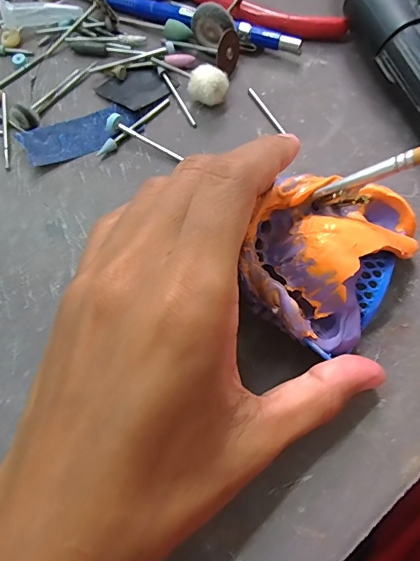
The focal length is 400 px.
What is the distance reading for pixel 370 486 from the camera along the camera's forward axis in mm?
150

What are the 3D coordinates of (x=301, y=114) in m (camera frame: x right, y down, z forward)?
(0.046, -0.084, 0.205)

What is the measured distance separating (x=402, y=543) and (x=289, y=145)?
0.362m

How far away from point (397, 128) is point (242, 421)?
0.163 m

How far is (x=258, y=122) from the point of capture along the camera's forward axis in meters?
0.205

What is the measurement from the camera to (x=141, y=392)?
0.354 feet

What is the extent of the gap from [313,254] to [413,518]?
33.2 cm

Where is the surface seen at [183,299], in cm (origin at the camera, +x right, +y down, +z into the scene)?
(-0.7, 0.5, 10.7)

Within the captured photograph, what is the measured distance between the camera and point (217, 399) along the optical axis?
120 mm

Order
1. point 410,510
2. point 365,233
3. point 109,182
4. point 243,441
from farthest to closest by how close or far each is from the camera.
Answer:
point 410,510
point 109,182
point 365,233
point 243,441

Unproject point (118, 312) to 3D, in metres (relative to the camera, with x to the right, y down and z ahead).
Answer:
(-0.026, 0.009, 0.114)

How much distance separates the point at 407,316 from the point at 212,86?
0.139 m

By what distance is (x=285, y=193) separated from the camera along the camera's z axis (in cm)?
16.1

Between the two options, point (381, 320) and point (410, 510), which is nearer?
point (381, 320)

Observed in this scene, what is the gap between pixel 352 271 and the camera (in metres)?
0.149

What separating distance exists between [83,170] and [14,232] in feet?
0.146

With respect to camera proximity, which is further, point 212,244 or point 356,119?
point 356,119

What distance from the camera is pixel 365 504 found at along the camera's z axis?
0.486 ft

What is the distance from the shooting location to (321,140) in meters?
0.201

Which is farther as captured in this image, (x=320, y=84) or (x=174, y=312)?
(x=320, y=84)

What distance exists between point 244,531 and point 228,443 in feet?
0.159

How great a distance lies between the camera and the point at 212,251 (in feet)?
0.365

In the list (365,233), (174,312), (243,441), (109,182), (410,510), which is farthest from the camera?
(410,510)
